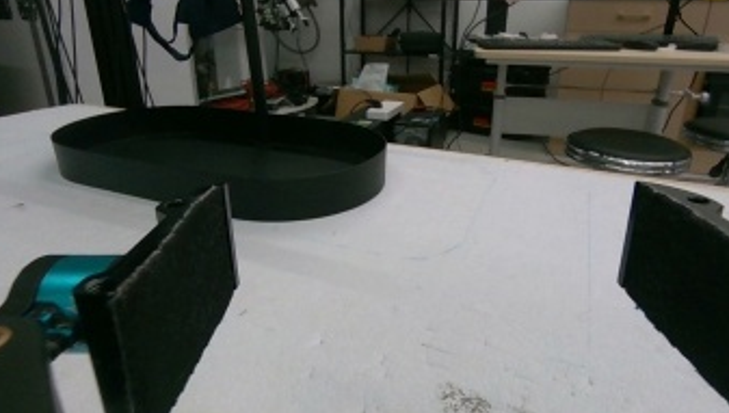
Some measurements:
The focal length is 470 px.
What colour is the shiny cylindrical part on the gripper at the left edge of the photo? The shiny cylindrical part is teal blue.
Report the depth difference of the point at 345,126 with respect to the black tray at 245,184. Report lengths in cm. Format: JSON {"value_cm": 12}
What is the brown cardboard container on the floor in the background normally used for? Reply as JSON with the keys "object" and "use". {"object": "cardboard box", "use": "storing or shipping items"}
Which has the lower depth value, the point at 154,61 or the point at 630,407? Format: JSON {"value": "point at 630,407"}
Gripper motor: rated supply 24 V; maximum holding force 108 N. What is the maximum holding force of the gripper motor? The gripper motor's maximum holding force is 108 N.
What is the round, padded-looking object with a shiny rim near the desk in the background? A stool
